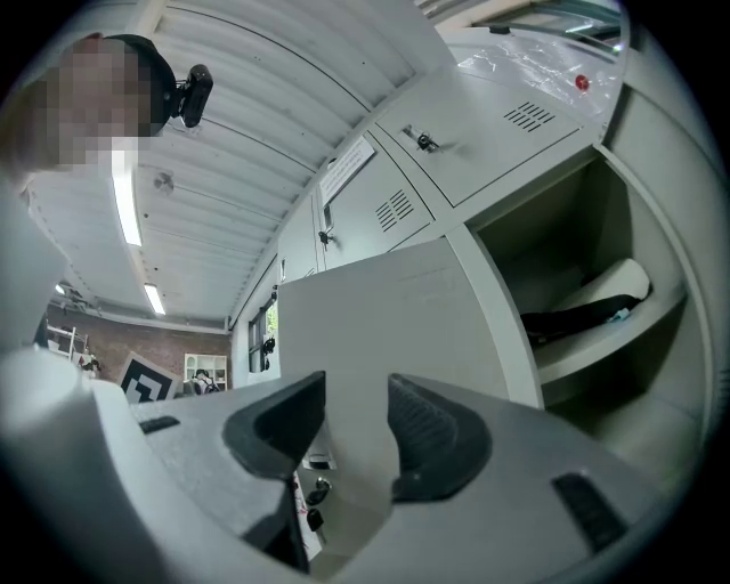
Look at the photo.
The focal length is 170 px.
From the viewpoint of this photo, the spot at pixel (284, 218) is 179.3cm away.
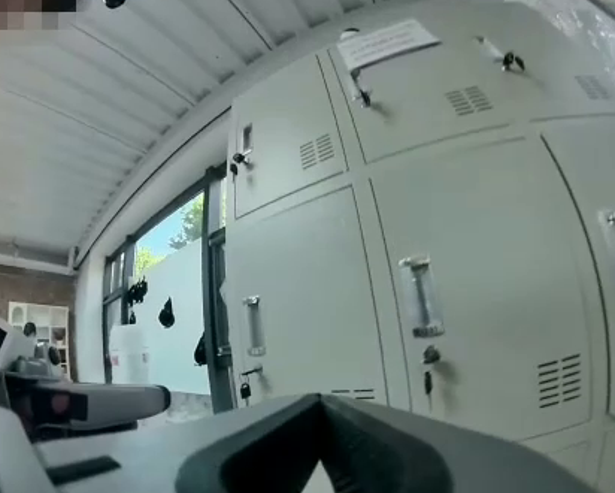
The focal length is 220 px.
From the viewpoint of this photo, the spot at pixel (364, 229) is 34.1cm away.
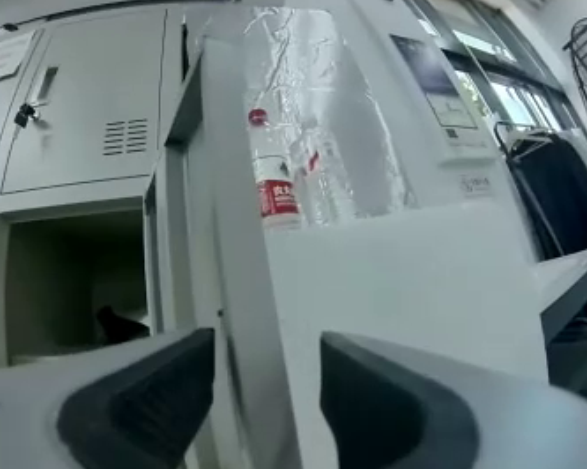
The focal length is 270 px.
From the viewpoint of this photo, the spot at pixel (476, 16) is 279.7cm away.
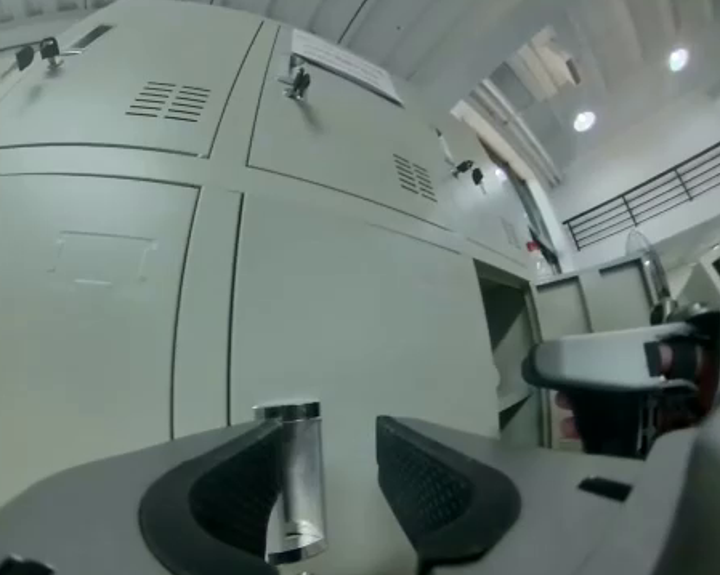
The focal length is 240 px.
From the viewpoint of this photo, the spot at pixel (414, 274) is 24.0cm away.
